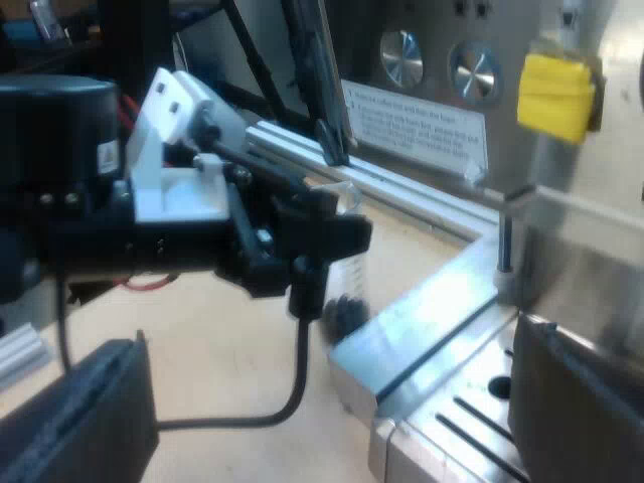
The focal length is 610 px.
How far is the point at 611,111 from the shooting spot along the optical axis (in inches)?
6.18

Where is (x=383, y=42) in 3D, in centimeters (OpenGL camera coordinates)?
(1.8, 7.1, -20.8)

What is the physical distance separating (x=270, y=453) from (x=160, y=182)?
0.20 m

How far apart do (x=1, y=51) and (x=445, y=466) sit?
5.310 feet

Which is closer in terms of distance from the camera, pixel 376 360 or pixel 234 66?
pixel 376 360

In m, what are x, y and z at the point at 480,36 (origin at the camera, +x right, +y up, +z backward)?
(0.043, 0.061, -0.176)

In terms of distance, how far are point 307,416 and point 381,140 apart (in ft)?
0.85

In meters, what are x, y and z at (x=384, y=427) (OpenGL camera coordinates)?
(0.031, -0.101, -0.355)

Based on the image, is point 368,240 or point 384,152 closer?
point 384,152

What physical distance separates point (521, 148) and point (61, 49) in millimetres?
1693

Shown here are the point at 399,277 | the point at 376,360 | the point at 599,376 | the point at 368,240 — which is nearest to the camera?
the point at 599,376

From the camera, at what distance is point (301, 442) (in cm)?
42.3

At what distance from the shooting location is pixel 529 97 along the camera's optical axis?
0.553 feet

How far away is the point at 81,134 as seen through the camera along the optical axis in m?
0.32

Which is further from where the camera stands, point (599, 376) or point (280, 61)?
point (280, 61)

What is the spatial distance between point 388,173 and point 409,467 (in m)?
0.34

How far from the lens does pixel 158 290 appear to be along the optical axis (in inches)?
23.41

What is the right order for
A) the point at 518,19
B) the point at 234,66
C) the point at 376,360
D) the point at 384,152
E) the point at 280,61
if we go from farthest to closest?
1. the point at 234,66
2. the point at 280,61
3. the point at 376,360
4. the point at 384,152
5. the point at 518,19

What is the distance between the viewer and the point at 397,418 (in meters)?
0.35

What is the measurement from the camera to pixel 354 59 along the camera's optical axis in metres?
0.23

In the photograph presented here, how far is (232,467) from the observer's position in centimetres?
41.9

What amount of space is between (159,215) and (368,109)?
5.91 inches

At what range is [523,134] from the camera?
0.598 feet
